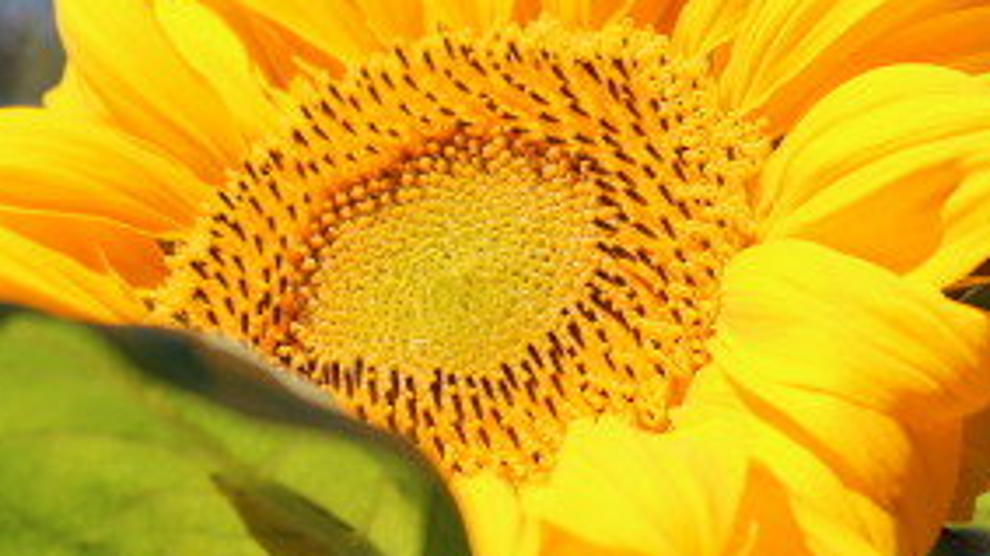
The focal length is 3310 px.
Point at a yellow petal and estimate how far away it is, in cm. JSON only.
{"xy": [928, 169], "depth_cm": 41.2}
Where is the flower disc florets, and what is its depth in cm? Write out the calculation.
Position in the image: (484, 239)
Edges: (162, 295), (743, 190)
Apparent size = sqrt((743 - 162)**2 + (295 - 190)**2) = 590 px
Real size ~ 8.5 cm
Distance from the camera = focal length * real size / apparent size = 3310 * 8.5 / 590 = 47.7 cm
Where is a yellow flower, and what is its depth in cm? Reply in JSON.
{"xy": [592, 145], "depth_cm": 48.7}
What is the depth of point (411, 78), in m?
0.494
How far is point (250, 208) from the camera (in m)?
0.482
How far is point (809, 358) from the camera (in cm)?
40.8
